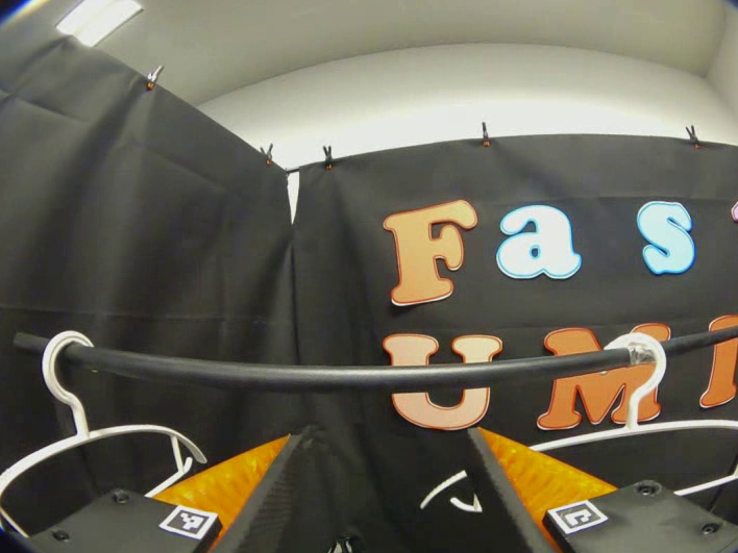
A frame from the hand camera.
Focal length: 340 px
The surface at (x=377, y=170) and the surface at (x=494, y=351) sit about 78cm from each other.
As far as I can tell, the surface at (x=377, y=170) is 113cm from the camera.
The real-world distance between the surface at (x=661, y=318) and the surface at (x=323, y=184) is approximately 122cm.
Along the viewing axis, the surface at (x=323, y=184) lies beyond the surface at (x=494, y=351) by 43cm.
